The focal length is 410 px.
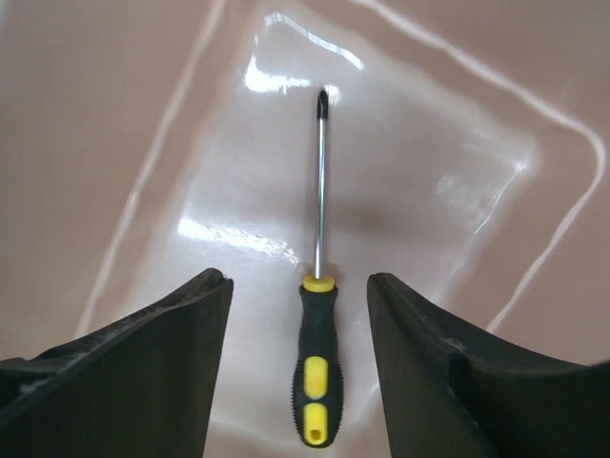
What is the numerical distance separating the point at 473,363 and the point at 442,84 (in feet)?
0.576

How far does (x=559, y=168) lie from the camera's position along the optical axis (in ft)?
0.708

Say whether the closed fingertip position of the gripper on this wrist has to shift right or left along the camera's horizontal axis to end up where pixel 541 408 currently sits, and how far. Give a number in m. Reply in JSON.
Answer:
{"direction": "right", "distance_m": 0.030}

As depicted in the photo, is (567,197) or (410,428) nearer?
(410,428)

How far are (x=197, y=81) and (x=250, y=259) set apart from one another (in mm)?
99

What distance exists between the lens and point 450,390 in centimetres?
6.8

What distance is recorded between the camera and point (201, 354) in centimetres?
11.2

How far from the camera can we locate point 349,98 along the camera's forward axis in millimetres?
211

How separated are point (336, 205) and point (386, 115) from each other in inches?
2.11

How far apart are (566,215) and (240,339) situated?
19.5cm

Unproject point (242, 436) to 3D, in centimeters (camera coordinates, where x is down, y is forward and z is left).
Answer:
(13.7, 27.1, 4.1)

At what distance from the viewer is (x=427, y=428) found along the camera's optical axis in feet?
0.263

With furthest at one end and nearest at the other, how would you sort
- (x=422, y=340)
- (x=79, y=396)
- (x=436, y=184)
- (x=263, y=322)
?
(x=263, y=322) → (x=436, y=184) → (x=422, y=340) → (x=79, y=396)

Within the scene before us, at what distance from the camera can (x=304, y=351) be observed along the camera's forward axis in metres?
0.229

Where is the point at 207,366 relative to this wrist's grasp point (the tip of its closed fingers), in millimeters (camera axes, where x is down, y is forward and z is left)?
(22, -30, 26)

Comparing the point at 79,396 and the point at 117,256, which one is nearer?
the point at 79,396

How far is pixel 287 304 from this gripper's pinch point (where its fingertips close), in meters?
0.097

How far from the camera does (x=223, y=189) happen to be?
22.4 centimetres

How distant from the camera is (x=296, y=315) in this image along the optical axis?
244 mm

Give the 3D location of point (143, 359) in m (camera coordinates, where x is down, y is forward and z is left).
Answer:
(0.024, 0.075, 0.030)

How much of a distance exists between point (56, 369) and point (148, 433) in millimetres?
24

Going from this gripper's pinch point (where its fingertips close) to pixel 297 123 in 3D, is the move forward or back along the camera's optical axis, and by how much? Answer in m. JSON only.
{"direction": "forward", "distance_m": 0.065}

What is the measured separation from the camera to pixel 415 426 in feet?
0.294

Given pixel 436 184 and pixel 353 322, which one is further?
pixel 353 322

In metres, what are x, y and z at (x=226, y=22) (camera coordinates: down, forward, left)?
(-0.102, 0.202, 0.039)

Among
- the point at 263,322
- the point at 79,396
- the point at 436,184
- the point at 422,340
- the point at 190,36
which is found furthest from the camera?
the point at 263,322

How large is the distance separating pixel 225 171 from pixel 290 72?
0.061 meters
